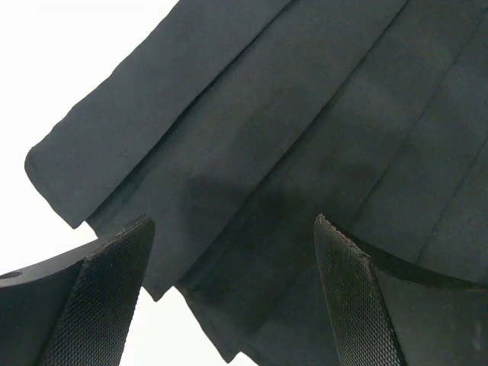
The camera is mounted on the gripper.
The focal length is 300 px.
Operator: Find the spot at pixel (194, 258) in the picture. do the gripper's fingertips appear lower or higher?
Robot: higher
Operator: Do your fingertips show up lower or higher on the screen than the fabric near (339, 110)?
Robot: lower
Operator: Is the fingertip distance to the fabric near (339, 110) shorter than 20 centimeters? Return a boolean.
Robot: true
